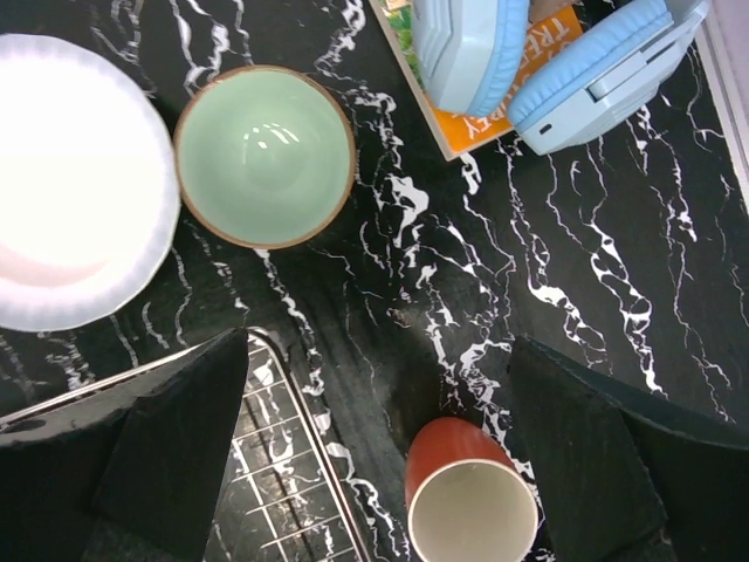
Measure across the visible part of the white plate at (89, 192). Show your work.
Actual size ≈ 19.1 cm
Edges: (90, 52), (90, 321)
Size in pixels = 321 − 52 = 269 px
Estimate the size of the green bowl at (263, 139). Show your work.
Actual size ≈ 11.9 cm
Edges: (264, 66), (264, 247)
Size in pixels = 247 − 66 = 181 px
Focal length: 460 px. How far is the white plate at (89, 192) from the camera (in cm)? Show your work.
Depth = focal length × actual size / size in pixels = 460 × 19.1 / 269 = 32.7 cm
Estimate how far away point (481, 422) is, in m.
0.388
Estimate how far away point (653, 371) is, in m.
0.387
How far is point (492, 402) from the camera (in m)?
0.387
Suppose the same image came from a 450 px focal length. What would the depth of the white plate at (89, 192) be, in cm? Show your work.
Depth = focal length × actual size / size in pixels = 450 × 19.1 / 269 = 32.0 cm
